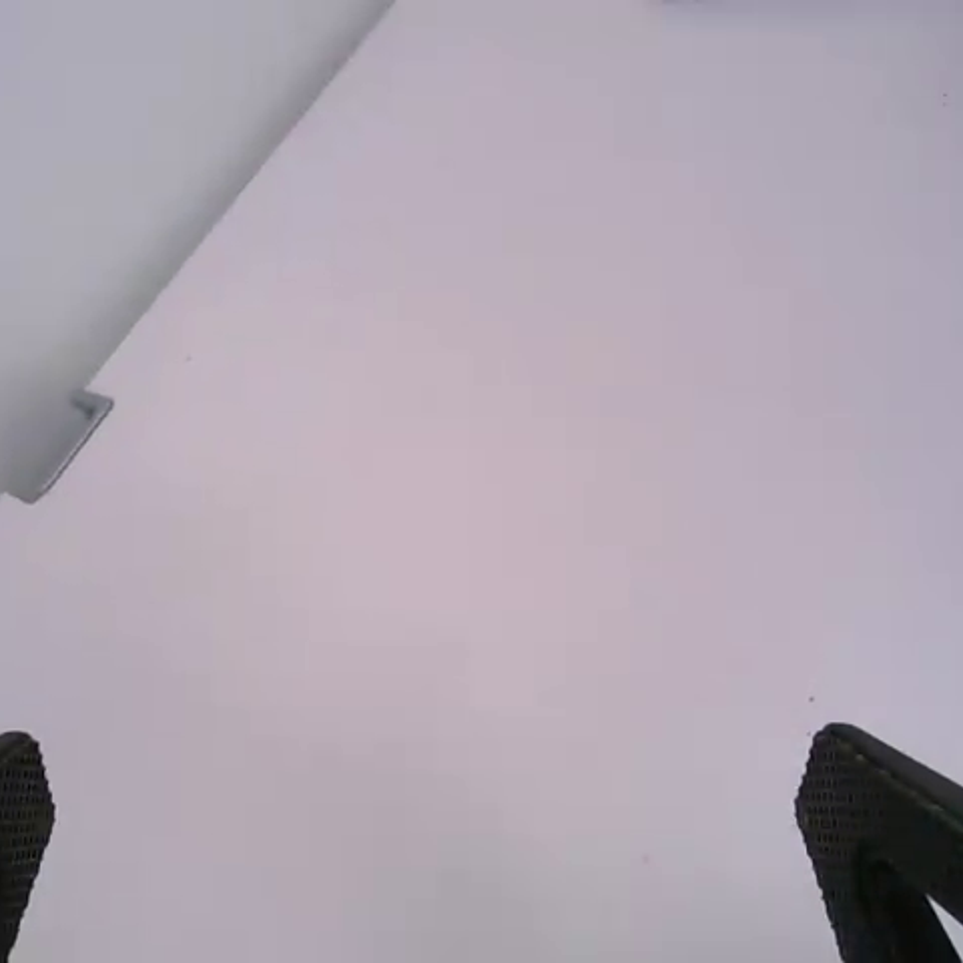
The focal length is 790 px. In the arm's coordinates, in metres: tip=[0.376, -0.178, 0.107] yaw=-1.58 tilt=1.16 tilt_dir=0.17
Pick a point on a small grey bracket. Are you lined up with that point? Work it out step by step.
Small grey bracket: at (95, 406)
Spot straight below the gripper: (648, 939)
Offset right in the picture ~ -0.233 m
Offset up in the picture ~ 0.254 m
Picture right, in the arm's axes = (cos(yaw), sin(yaw)) = (cos(-1.58), sin(-1.58)) = (-0.009, -1.000)
Picture up, in the arm's axes = (-sin(yaw), cos(yaw)) = (1.000, -0.009)
Move = offset right * picture right + offset up * picture up = -0.233 * (-0.009, -1.000) + 0.254 * (1.000, -0.009) = (0.256, 0.231) m
Target = tip + move = (0.376, -0.178) + (0.256, 0.231) = (0.632, 0.053) m
Length of the move = sqrt(0.256**2 + 0.231**2) = 0.345 m
Lined up (within 0.02 m)? 0.345 >= 0.02, so no
